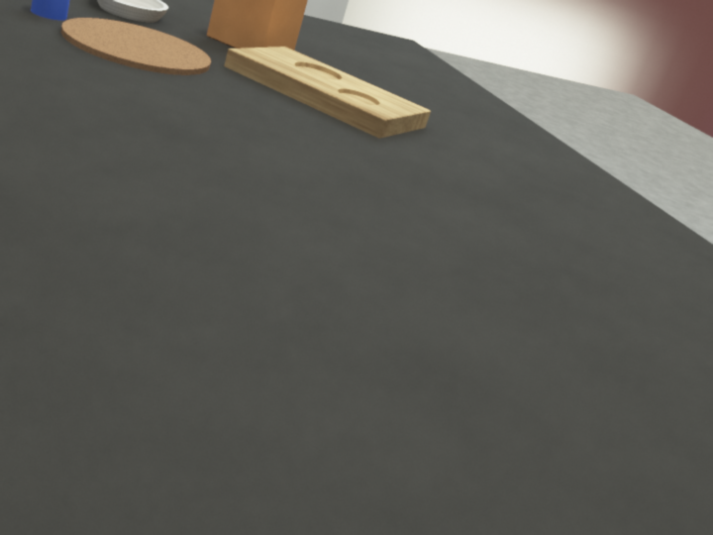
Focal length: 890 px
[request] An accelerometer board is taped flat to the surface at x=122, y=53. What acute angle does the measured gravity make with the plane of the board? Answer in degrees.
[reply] 89
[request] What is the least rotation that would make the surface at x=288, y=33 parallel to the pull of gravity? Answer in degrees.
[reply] 0
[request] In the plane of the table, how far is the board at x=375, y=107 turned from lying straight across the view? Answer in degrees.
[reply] 30
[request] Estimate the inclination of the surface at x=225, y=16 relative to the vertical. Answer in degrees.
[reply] 0
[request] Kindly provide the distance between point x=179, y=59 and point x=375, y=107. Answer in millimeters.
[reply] 135
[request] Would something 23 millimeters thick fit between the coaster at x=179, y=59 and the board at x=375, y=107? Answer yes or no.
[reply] no
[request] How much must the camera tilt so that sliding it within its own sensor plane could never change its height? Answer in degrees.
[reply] 66
